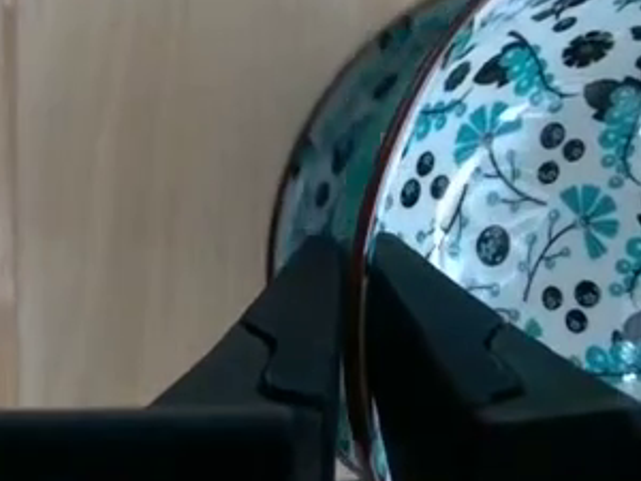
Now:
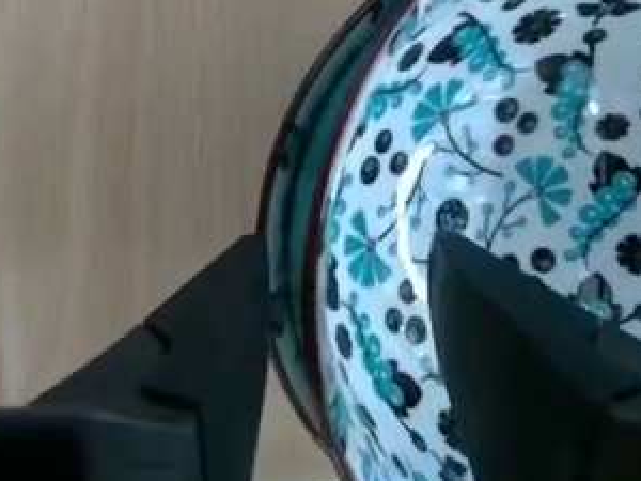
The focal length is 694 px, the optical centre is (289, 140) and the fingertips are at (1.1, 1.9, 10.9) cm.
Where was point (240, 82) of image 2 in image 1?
[253, 99]
